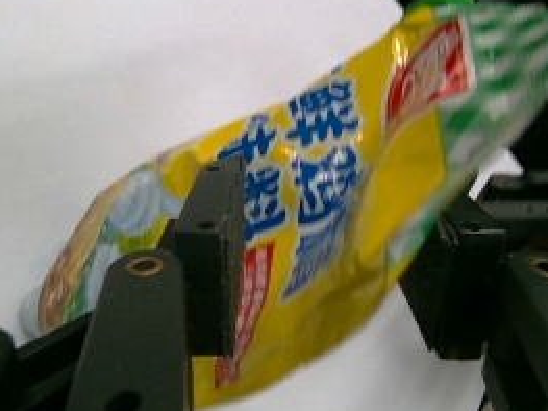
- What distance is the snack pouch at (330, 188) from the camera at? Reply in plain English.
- The z-distance from the camera to the snack pouch at (330, 188) is 12.4 cm.
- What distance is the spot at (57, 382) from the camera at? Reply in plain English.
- The z-distance from the camera to the spot at (57, 382) is 6.5 cm.
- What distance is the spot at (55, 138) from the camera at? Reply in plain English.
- The z-distance from the camera to the spot at (55, 138) is 23.0 cm.
